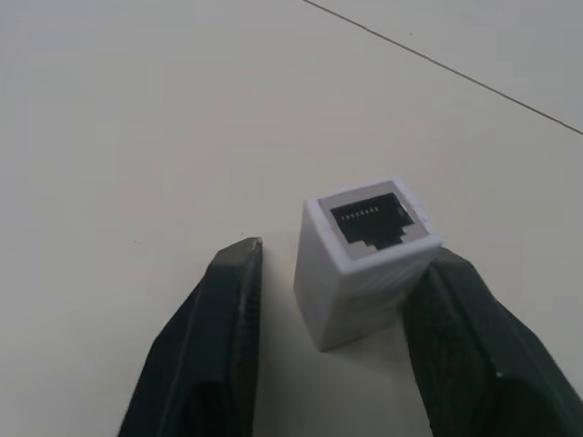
Distance, the point at (x=492, y=310) to the white coupler seen at (x=364, y=259)? I need it in millimetres. Use a full sentence.

The distance separating the point at (x=492, y=310) and the white coupler seen at (x=364, y=259) is roughly 23 mm.

Locate the tape and estimate the distance from the camera (millimetres).

No tape in view, so I can't say.

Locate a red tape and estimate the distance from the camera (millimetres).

I don't see a red tape.

How far away does the point at (x=253, y=332) sit from the point where this was shot? I need it in millimetres. Tell me briefly.

The camera depth at the point at (x=253, y=332) is 84 mm.

